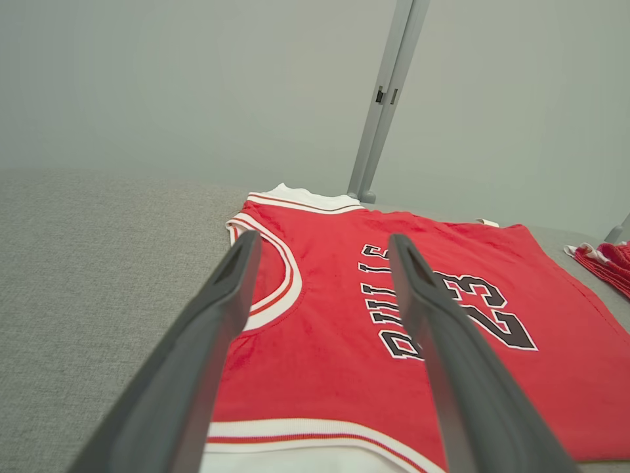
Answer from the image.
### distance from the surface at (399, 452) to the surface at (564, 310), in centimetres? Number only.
26.8

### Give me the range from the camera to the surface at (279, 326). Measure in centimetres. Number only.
24.0

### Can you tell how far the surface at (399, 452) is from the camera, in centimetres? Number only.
18.2

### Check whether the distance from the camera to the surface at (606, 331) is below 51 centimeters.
Yes

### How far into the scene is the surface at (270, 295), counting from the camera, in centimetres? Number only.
25.6

